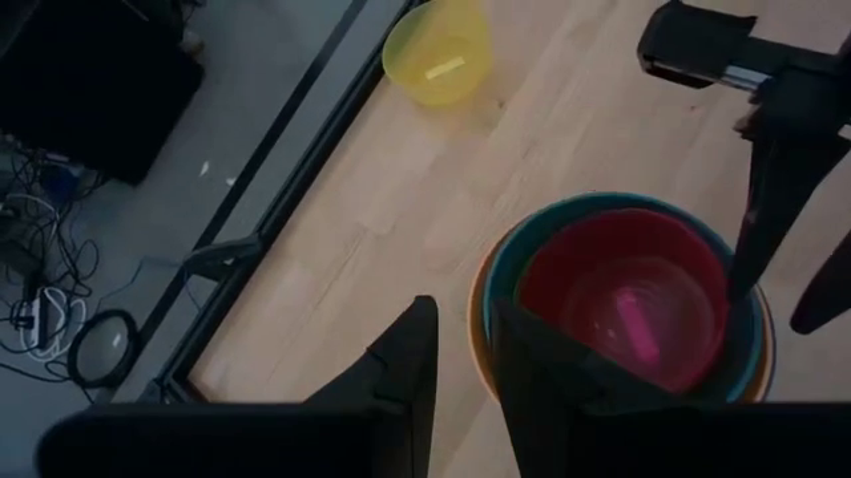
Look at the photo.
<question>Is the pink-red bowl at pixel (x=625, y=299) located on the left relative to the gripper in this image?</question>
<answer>No.</answer>
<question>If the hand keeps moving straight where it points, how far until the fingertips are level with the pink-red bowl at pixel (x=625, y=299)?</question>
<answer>7 in.</answer>
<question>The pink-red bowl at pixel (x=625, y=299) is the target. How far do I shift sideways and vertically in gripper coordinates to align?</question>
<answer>Right: 5 in and down: 3 in.</answer>
